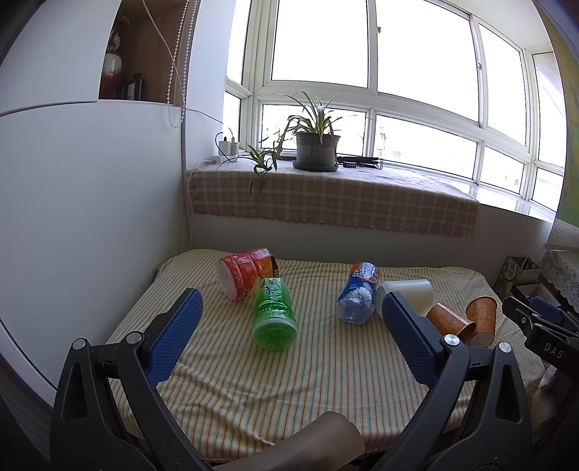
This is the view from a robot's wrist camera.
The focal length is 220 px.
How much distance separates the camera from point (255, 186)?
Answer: 579 millimetres
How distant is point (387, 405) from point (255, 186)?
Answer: 556 millimetres
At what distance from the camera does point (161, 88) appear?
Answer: 443 millimetres
